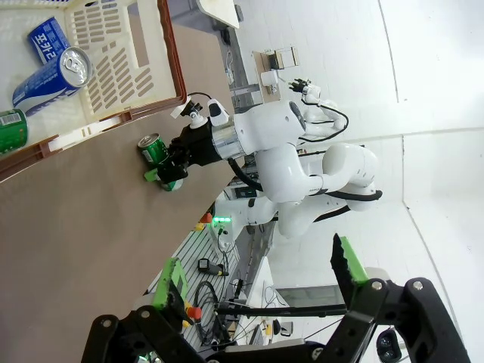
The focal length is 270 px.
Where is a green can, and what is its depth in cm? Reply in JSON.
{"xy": [152, 147], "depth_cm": 55.5}
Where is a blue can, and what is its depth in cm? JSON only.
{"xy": [48, 39], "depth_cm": 28.5}
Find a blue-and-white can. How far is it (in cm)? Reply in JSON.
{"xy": [68, 72], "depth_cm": 24.8}
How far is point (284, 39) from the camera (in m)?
3.923
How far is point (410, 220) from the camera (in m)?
4.055
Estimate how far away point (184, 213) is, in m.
0.716
